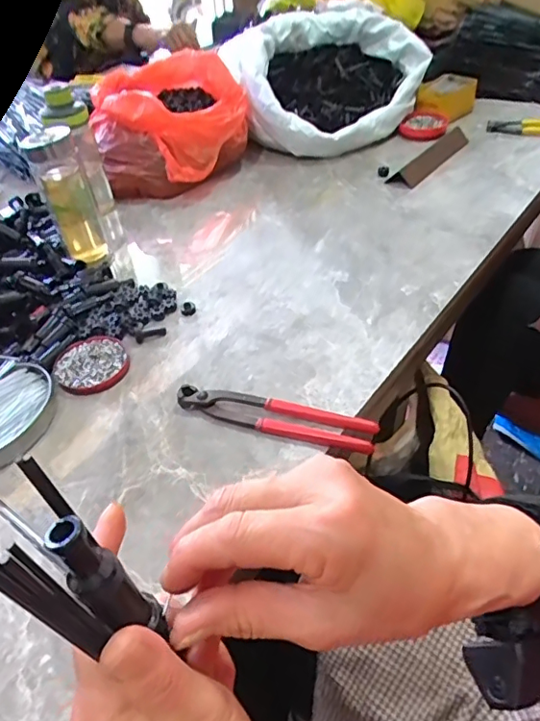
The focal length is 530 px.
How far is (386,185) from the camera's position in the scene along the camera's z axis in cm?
87.5

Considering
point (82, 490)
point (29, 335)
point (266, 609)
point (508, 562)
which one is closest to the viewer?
point (266, 609)

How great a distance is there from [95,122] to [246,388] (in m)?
0.606

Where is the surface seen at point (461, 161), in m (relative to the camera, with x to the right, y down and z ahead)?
(0.327, -0.339, 0.911)

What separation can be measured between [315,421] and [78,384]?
0.853ft

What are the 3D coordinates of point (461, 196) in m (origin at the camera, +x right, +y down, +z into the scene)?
(0.291, -0.248, 0.810)

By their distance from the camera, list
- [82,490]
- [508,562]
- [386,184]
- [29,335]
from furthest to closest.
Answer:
1. [386,184]
2. [29,335]
3. [82,490]
4. [508,562]

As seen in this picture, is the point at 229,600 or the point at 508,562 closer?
the point at 229,600

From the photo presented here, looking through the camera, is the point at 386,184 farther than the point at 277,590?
Yes

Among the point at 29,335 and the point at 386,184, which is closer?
the point at 29,335

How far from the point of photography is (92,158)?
33.46 inches

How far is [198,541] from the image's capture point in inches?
8.34

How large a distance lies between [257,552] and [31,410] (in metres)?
0.415

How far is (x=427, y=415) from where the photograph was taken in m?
0.731

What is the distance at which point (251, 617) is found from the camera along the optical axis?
211 mm

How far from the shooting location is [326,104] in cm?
94.5

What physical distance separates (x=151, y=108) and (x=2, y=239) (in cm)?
29.7

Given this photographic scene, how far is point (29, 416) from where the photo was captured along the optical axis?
536mm

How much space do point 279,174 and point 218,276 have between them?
0.973 feet

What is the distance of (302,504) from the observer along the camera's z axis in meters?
0.210

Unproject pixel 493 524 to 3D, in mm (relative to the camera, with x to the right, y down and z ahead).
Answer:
(111, 81, 266)

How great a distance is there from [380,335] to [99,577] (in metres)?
0.475

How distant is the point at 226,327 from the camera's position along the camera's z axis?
25.21 inches
